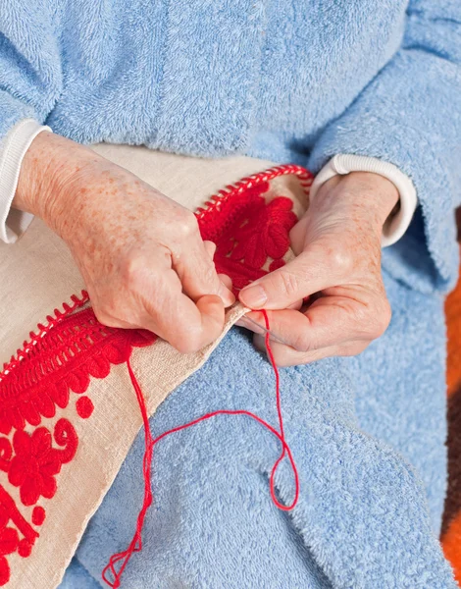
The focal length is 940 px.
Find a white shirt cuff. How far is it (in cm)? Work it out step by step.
Pixel: (387, 173)
Endpoints: (332, 158), (412, 215)
Apparent span = √((412 - 332)² + (215 - 158)²) = 98 px
True span ≈ 6.5 cm
Distance = focal length · true span / apparent span = 940 · 6.5 / 98 = 62.3 cm
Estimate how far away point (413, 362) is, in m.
0.69
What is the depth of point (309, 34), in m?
0.61
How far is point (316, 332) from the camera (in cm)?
53.0
